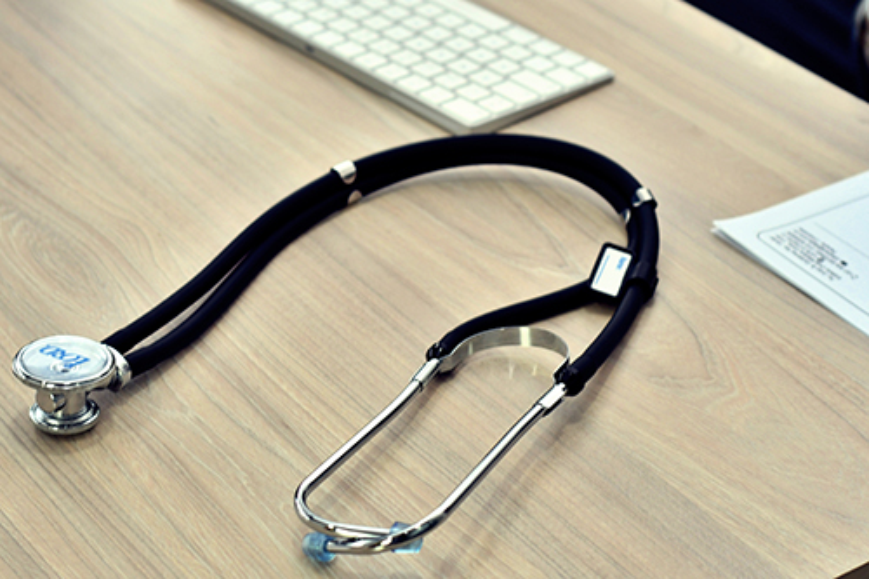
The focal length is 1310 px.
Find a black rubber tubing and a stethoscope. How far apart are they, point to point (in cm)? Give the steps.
Black rubber tubing: pixel (397, 171), depth ~ 74.3 cm
Stethoscope: pixel (482, 332), depth ~ 62.9 cm
Gap across the image ~ 9.8 cm
Depth gap = 74.3 - 62.9 = 11.4 cm
Total distance = sqrt(gap across the image**2 + depth gap**2) = sqrt(9.8**2 + 11.4**2) = 15.0 cm
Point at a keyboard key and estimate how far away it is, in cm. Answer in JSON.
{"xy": [536, 82], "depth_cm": 82.1}
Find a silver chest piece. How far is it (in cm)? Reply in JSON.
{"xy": [68, 379], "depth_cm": 56.2}
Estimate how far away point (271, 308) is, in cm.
65.0
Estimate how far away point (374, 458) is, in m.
0.584
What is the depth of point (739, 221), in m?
0.726
